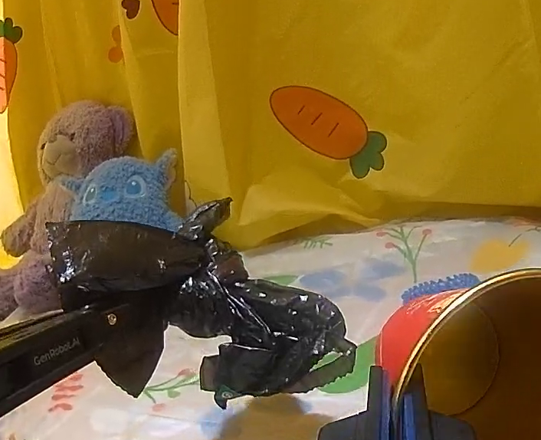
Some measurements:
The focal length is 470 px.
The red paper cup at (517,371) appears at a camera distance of 14.1 centimetres.
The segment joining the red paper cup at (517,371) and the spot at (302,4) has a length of 53.4 centimetres.
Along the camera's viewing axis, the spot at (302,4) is 56.1 centimetres out.
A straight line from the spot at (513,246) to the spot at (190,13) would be 44.8 centimetres long.
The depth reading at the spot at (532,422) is 12.6 centimetres.
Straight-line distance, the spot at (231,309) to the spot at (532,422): 15.5 centimetres.
